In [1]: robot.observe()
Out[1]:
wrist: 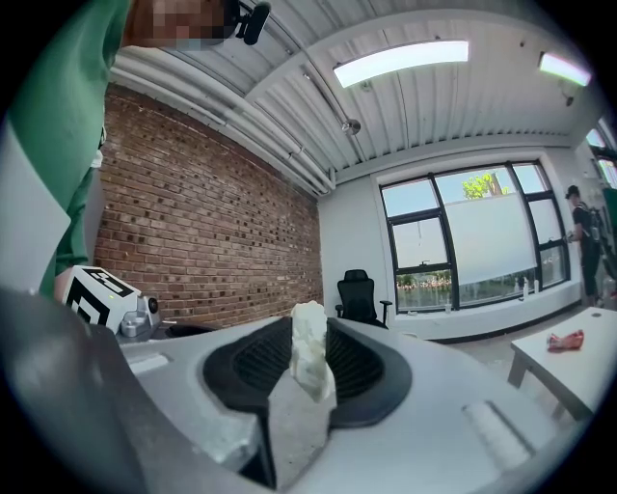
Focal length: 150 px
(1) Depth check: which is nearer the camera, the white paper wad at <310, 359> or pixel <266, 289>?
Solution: white paper wad at <310, 359>
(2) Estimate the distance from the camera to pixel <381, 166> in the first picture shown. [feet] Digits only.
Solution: 6.8
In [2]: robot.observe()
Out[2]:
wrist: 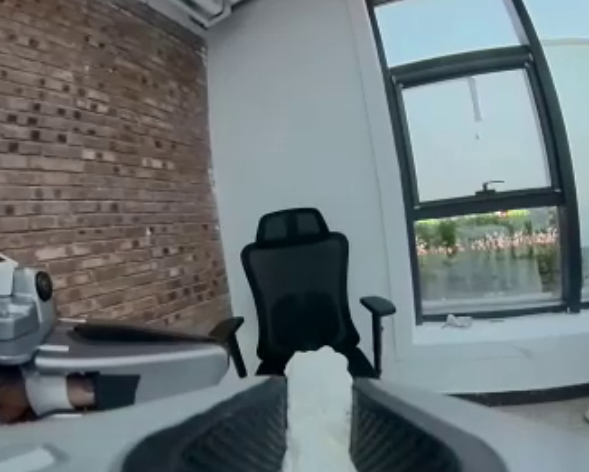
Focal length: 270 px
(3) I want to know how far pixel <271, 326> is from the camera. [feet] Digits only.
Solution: 4.1
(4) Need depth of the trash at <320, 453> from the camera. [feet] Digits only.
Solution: 0.3
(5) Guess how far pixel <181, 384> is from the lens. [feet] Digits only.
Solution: 0.4
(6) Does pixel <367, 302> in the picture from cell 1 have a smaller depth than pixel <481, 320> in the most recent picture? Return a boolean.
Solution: False
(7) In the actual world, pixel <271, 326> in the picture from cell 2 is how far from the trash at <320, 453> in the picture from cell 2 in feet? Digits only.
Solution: 4.0
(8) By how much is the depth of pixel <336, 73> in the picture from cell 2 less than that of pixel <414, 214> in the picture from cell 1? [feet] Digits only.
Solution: 2.2
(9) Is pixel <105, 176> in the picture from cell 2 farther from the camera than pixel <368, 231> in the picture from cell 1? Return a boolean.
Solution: False
